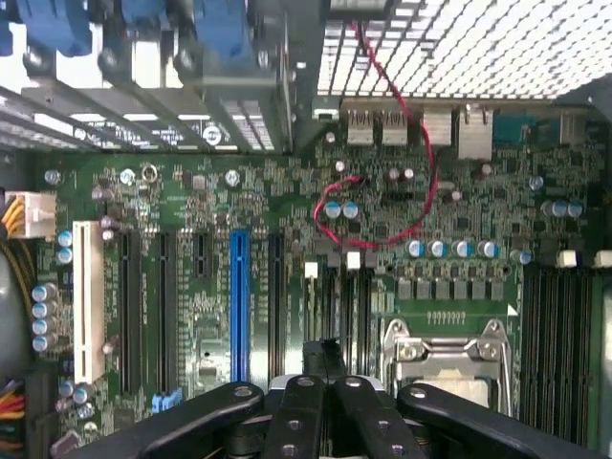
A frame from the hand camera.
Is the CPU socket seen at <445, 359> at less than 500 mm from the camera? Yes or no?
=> yes
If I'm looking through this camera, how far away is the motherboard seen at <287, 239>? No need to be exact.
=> 211 mm.
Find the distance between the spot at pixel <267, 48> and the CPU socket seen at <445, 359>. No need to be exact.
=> It comes to 184 mm.
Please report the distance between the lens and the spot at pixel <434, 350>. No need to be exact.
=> 209 mm or so.
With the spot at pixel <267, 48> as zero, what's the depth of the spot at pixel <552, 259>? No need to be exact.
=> 94 mm more distance.
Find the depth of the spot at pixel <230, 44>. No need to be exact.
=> That's 91 mm.
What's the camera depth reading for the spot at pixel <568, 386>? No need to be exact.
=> Roughly 213 mm from the viewpoint.
